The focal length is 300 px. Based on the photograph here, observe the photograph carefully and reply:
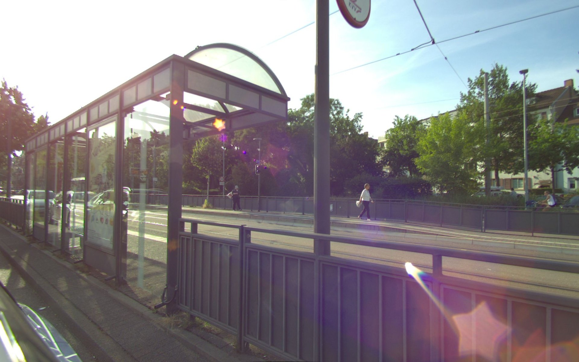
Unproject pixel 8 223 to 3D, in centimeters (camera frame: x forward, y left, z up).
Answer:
(1033, 950, -147)

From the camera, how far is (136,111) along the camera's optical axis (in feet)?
13.5

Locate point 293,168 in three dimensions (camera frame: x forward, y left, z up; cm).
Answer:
(3044, -83, 114)

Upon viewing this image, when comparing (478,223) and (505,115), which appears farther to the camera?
(505,115)

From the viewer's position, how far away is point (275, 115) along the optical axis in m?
4.59

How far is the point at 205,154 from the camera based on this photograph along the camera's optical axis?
2169 cm

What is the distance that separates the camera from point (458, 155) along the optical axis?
21.9 metres

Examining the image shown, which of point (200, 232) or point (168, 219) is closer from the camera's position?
point (200, 232)

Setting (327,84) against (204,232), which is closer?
(327,84)

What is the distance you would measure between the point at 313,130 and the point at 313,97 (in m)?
0.23

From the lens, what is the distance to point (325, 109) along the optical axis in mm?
1936

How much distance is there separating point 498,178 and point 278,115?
41629 millimetres

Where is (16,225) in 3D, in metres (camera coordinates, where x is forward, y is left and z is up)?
(9.30, 8.30, -1.37)

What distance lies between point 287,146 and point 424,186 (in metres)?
13.6

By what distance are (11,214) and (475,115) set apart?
4064 cm

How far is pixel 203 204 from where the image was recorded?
73.0 feet

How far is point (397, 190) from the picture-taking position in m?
23.7

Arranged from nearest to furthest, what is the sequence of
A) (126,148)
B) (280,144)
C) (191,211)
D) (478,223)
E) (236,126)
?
(126,148) < (236,126) < (478,223) < (191,211) < (280,144)

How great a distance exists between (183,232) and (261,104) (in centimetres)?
879

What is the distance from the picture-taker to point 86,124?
4797 millimetres

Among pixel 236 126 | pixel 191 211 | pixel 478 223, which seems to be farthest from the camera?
pixel 191 211

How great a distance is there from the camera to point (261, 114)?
477 cm

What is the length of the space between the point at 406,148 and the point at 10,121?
2863 centimetres
